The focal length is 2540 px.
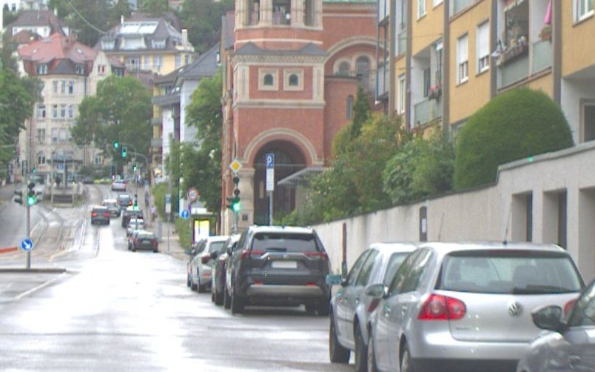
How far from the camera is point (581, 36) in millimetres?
58659

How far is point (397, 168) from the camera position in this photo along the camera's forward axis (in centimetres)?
6474

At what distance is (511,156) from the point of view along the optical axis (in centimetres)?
5283

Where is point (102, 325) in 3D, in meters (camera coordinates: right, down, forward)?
(-2.57, 1.82, 33.25)

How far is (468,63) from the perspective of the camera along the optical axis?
76.9 metres

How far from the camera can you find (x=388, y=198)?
69.9 m

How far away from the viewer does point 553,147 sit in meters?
43.8

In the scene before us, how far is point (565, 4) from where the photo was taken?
63289 mm

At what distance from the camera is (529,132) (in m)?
52.8

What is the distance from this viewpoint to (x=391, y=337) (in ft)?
80.1
